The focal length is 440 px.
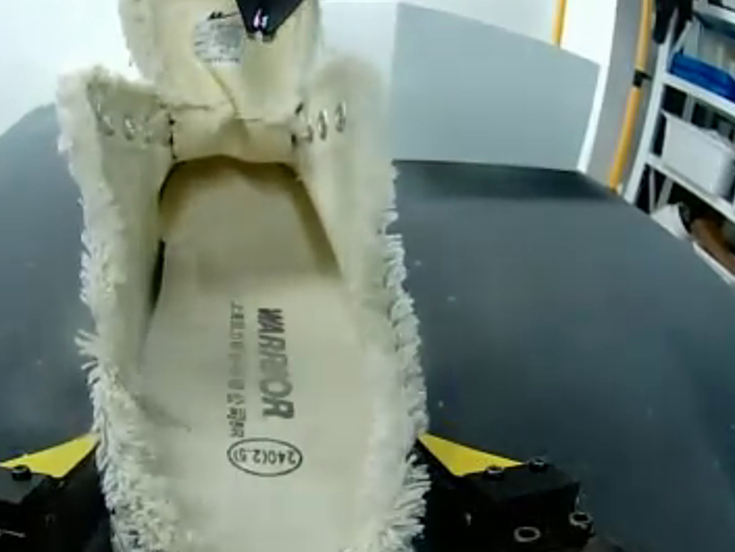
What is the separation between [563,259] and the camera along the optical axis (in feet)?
0.92

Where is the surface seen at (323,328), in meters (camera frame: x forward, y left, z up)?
(0.142, 0.014, -0.017)

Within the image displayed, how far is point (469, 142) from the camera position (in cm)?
41.5

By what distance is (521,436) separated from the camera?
147 millimetres

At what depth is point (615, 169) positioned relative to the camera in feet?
5.98

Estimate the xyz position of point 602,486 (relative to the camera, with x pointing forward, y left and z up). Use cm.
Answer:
(13.1, -9.0, -7.3)

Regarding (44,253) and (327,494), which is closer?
(327,494)

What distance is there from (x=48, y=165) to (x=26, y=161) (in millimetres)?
40

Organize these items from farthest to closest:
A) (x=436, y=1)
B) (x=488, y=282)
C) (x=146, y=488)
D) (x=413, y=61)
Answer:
(x=436, y=1) > (x=413, y=61) > (x=488, y=282) > (x=146, y=488)

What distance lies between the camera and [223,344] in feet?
0.43

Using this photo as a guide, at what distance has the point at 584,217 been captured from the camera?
1.194 ft

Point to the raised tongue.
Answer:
(215,40)

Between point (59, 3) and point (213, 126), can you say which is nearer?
point (213, 126)

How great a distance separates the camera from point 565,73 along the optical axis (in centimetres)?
41.6

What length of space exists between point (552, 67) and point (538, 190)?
14.2 cm

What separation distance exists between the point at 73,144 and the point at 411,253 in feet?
0.61

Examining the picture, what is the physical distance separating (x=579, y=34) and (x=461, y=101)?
6.787 feet

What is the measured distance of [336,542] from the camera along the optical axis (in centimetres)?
8.7
